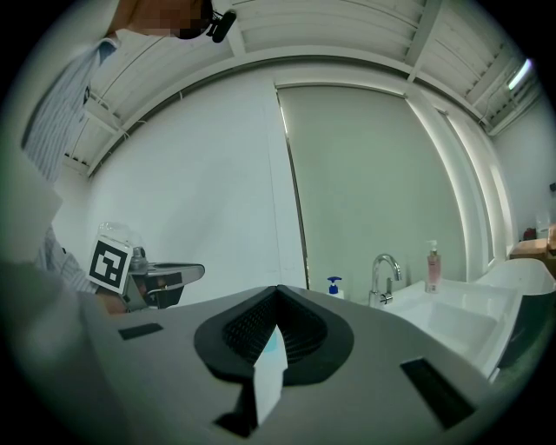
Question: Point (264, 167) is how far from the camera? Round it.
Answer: 60 cm

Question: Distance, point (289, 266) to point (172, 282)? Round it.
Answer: 41 cm

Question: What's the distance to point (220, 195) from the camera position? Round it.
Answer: 61 cm

